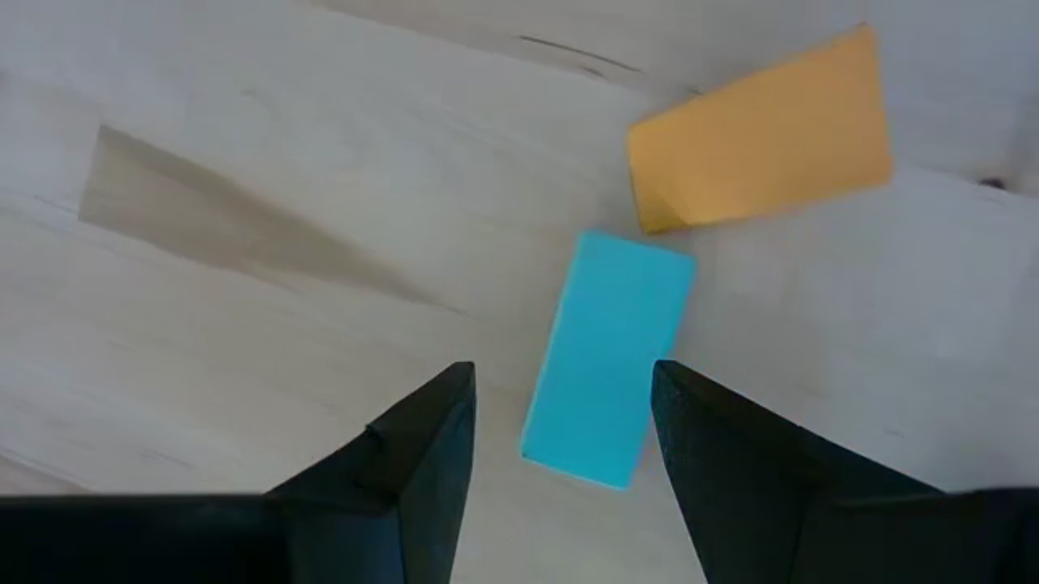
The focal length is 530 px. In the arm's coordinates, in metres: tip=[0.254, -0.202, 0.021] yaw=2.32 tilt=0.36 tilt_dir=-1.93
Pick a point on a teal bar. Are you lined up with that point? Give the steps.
Teal bar: pixel (606, 357)
Going straight down, the gripper lands at: (577, 372)
Gap right in the image ≈ 0.006 m
Gap up in the image ≈ 0.004 m
Image right, in the arm's axes = (cos(yaw), sin(yaw)) = (cos(2.32), sin(2.32)) = (-0.681, 0.732)
Image up, in the arm's axes = (-sin(yaw), cos(yaw)) = (-0.732, -0.681)
Move = gap right × image right + gap up × image up = 0.006 × (-0.681, 0.732) + 0.004 × (-0.732, -0.681) = (-0.007, 0.002) m
Goal = tip + move = (0.254, -0.202) + (-0.007, 0.002) = (0.247, -0.200) m
Distance to move = √((-0.007)² + 0.002²) = 0.007 m
Lined up (within 0.02 m)? 0.007 < 0.02, so yes
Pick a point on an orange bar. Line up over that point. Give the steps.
Orange bar: pixel (760, 133)
Going straight down, the gripper lands at: (577, 372)
Gap right in the image ≈ 0.040 m
Gap up in the image ≈ 0.055 m
Image right, in the arm's axes = (cos(yaw), sin(yaw)) = (cos(2.32), sin(2.32)) = (-0.681, 0.732)
Image up, in the arm's axes = (-sin(yaw), cos(yaw)) = (-0.732, -0.681)
Move = gap right × image right + gap up × image up = 0.040 × (-0.681, 0.732) + 0.055 × (-0.732, -0.681) = (-0.068, -0.008) m
Goal = tip + move = (0.254, -0.202) + (-0.068, -0.008) = (0.186, -0.210) m
Distance to move = √((-0.068)² + (-0.008)²) = 0.068 m
Lined up already (within 0.02 m)? 0.068 ≥ 0.02, so no
